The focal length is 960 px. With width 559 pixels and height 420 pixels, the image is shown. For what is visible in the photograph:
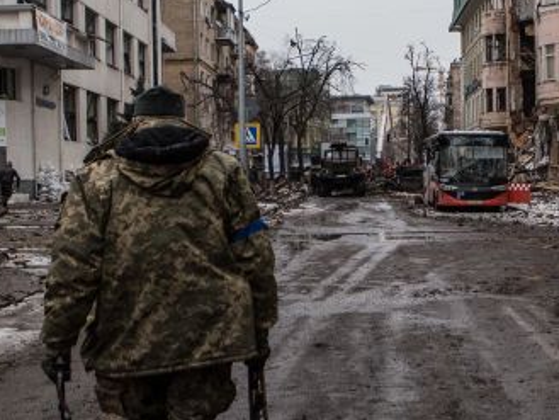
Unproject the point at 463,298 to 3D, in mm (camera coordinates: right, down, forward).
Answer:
(2164, 1040, 11134)

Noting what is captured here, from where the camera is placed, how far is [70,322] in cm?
353

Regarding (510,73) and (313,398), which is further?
(510,73)

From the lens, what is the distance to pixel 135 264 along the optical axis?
3.51m

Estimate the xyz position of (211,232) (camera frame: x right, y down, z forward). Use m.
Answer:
(-0.25, 0.08, 3.59)

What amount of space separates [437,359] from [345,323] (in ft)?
6.66

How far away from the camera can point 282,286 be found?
1265 centimetres

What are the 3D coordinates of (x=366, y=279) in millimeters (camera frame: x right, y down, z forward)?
(1212, 973, 13302)

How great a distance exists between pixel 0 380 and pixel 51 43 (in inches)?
1157

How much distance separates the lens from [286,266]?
1551cm

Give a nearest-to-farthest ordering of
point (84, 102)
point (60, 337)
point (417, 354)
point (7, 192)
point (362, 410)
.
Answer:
point (60, 337) → point (362, 410) → point (417, 354) → point (7, 192) → point (84, 102)

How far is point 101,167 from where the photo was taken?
3681 mm

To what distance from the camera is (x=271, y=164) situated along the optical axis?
2343 inches

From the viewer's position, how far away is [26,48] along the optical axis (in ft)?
114

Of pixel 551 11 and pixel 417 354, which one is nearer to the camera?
pixel 417 354

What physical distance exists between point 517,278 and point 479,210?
2091cm

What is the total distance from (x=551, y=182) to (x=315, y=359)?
47034mm

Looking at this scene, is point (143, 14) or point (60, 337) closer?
point (60, 337)

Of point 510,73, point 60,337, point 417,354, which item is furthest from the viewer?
point 510,73

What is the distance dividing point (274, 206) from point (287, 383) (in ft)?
94.6

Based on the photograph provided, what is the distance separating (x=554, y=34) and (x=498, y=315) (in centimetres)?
4268

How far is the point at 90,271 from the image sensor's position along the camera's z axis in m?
3.52

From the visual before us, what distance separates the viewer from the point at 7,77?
37.1 m
